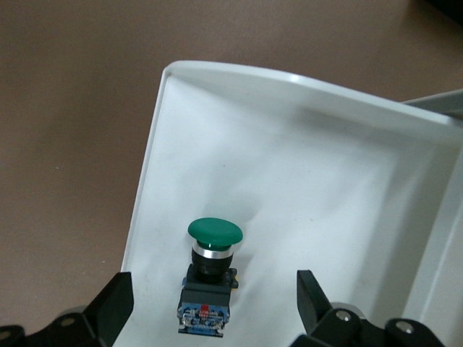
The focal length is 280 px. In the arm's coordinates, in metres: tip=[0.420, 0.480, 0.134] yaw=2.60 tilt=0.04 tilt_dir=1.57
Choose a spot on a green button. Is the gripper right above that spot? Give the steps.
Green button: at (215, 271)
Going straight down, the gripper lands at: (215, 260)
Gap right in the image ≈ -0.001 m
Gap up in the image ≈ -0.010 m
Image right, in the arm's axes = (cos(yaw), sin(yaw)) = (cos(2.60), sin(2.60)) = (-0.857, 0.516)
Image up, in the arm's axes = (-sin(yaw), cos(yaw)) = (-0.516, -0.857)
Move = gap right × image right + gap up × image up = -0.001 × (-0.857, 0.516) + (-0.010) × (-0.516, -0.857) = (0.006, 0.008) m
Target = tip + move = (0.420, 0.480) + (0.006, 0.008) = (0.426, 0.488) m
Distance to move = √(0.006² + 0.008²) = 0.010 m
Lined up (within 0.02 m)? 0.010 < 0.02, so yes
